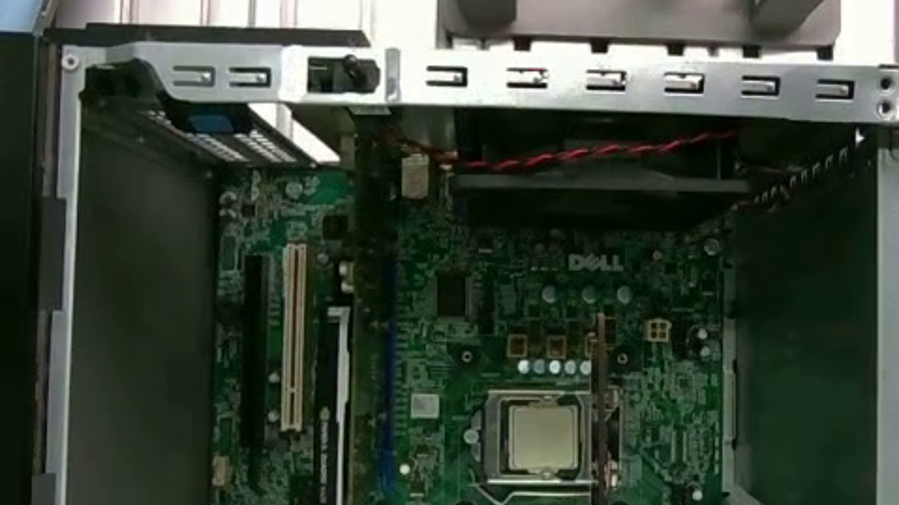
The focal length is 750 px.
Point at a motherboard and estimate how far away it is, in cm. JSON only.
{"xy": [404, 419], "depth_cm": 35.7}
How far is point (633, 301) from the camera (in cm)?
36.4
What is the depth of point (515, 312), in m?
0.361
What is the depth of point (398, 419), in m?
0.356
